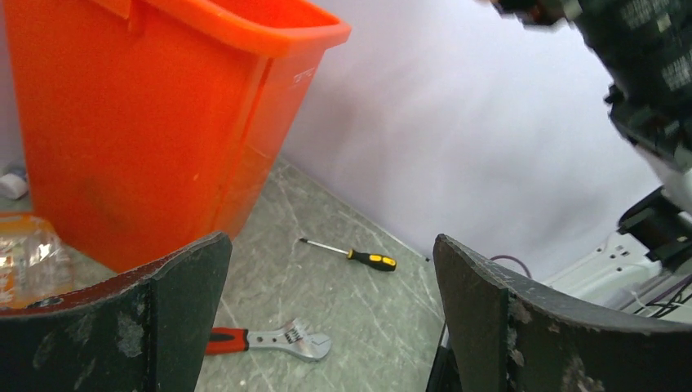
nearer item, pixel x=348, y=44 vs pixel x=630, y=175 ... Pixel x=630, y=175.
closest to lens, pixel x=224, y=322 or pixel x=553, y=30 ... Pixel x=224, y=322.
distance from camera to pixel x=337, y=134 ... 86.4 cm.
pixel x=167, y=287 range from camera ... 9.7 cm.
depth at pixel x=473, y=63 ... 68.5 cm.
